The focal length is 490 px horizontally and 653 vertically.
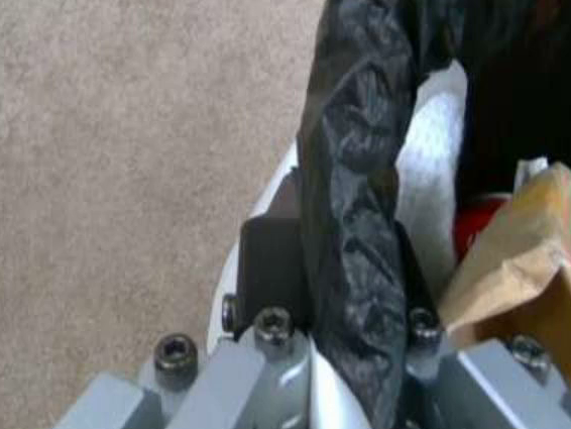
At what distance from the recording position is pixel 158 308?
41.2cm

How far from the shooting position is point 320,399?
0.280ft

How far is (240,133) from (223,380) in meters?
0.430

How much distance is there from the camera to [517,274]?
4.90 inches

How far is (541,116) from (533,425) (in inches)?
6.03

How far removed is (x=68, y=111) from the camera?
441 millimetres

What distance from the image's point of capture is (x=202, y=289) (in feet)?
1.413

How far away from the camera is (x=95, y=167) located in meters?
0.433

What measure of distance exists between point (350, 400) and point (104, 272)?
1.183 feet

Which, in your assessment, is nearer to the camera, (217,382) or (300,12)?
(217,382)

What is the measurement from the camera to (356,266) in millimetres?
89

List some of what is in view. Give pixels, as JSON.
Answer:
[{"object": "black bag", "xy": [372, 150]}]

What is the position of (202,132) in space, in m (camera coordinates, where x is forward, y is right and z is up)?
(0.483, -0.081, 0.060)

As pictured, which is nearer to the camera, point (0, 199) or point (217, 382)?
point (217, 382)

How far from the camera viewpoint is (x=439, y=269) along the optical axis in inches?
5.74

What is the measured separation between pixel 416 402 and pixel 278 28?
50.8cm

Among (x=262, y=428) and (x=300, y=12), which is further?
(x=300, y=12)

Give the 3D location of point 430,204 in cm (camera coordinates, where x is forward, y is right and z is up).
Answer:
(14.5, 4.2, 0.2)
